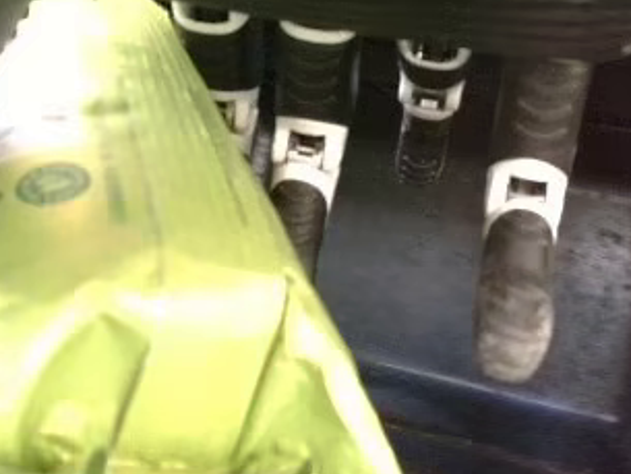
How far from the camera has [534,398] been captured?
393mm

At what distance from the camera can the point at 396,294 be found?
1.422ft

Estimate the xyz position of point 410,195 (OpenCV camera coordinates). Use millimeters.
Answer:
(54, -24, 436)

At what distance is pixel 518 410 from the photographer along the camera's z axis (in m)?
0.39

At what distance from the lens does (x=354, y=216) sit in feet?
1.47

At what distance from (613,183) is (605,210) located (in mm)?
15

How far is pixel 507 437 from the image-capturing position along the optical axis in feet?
1.27

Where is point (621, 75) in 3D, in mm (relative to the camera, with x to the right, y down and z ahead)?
(132, -71, 314)

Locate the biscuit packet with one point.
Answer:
(135, 338)

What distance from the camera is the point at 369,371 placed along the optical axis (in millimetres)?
433

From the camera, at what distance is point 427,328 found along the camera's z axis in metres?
0.42

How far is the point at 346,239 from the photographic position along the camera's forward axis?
449 millimetres
